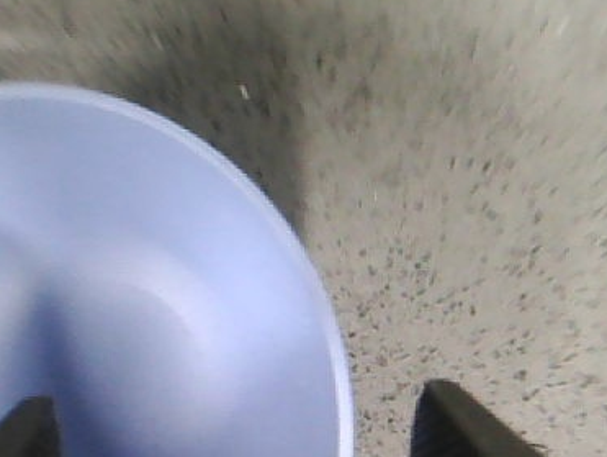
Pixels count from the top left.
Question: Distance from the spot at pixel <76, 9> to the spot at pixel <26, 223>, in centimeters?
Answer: 7.3cm

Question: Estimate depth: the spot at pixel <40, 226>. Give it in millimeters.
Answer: 234mm

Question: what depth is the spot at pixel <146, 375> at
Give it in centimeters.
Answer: 23.7cm

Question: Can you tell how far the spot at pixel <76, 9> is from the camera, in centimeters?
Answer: 25.5cm

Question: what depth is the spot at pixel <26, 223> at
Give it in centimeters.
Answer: 23.3cm

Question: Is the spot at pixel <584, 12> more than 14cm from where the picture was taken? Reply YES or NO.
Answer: YES

